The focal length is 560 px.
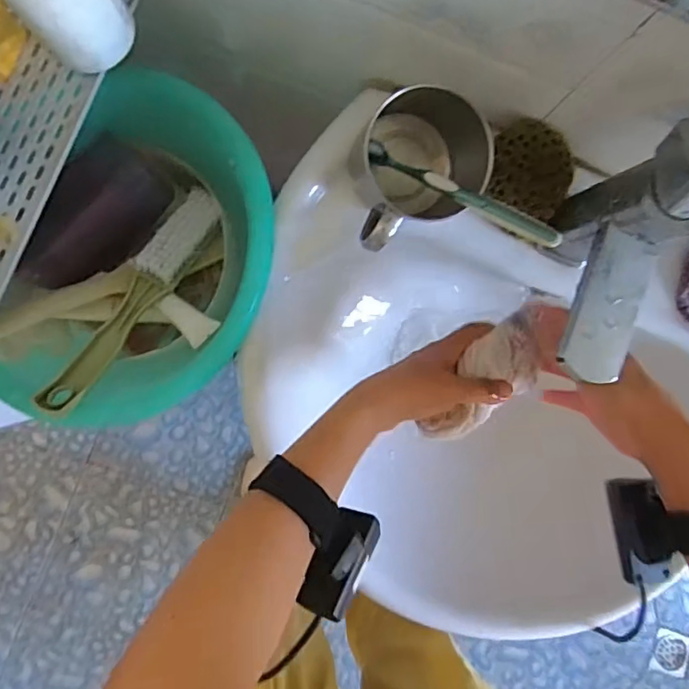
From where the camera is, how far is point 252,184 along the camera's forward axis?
1.488 feet

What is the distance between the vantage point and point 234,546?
0.332 meters

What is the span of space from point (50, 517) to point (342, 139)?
3.465 ft

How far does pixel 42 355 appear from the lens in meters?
0.510

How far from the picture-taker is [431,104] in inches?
16.34

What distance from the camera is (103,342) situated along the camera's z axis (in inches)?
18.76

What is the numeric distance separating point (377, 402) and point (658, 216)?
22.4cm

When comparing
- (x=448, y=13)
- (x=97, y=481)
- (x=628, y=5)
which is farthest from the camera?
(x=97, y=481)

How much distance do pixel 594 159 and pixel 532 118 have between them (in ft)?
0.225

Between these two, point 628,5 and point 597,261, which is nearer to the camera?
point 628,5

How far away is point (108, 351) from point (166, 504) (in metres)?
0.806

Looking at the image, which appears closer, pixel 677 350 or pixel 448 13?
pixel 448 13

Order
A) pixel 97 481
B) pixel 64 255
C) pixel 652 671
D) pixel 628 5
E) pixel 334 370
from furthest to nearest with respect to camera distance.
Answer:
pixel 652 671 > pixel 97 481 > pixel 334 370 > pixel 64 255 > pixel 628 5

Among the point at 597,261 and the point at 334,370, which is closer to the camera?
the point at 597,261

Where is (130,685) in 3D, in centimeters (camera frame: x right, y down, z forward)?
(-10.3, 16.3, 28.5)

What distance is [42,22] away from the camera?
1.133 ft

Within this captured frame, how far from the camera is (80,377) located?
46.0cm

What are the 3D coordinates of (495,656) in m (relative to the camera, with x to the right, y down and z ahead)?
(0.333, 0.679, 1.253)

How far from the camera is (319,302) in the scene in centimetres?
48.9

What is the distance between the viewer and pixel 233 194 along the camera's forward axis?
47.5cm

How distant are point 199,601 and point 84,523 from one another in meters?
0.989

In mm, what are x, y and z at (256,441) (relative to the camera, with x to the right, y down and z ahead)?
(-72, 79, 471)

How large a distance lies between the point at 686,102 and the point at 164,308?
1.436ft
